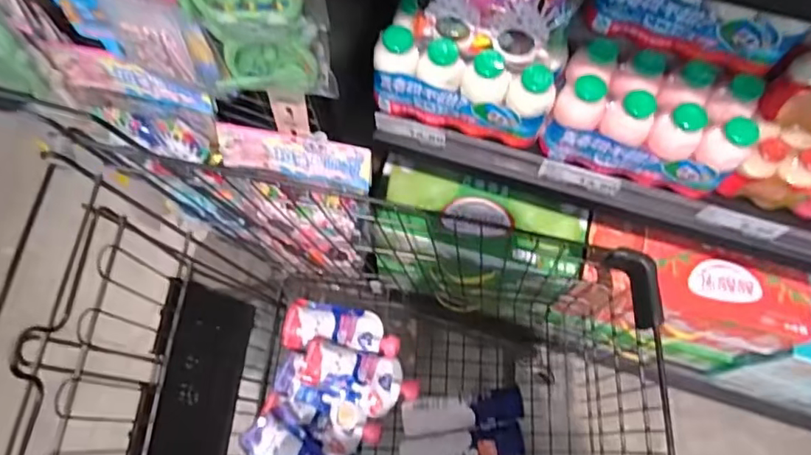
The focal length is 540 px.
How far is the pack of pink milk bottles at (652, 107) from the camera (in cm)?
61.5
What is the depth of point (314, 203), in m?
0.717
